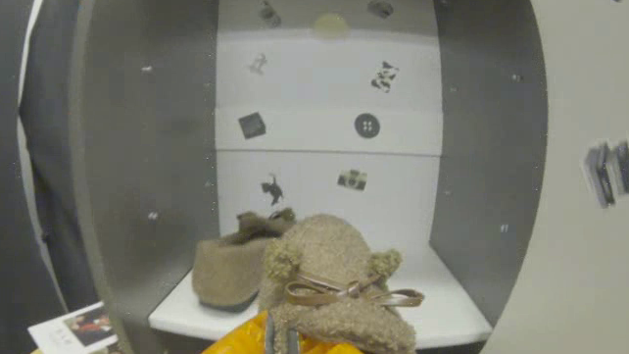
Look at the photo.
**How far does the point at column 303, row 177 lie from the point of view of this shot (metres)?**
0.475

**Checking: how far is the point at column 496, row 329 from the point at column 303, row 177 (metres)?**
0.347

**Need depth of the point at column 303, row 126 from the camera. Measure in metres.**
0.460

**How far away from the viewer does the point at column 291, row 47 sit (metres)?**
0.445

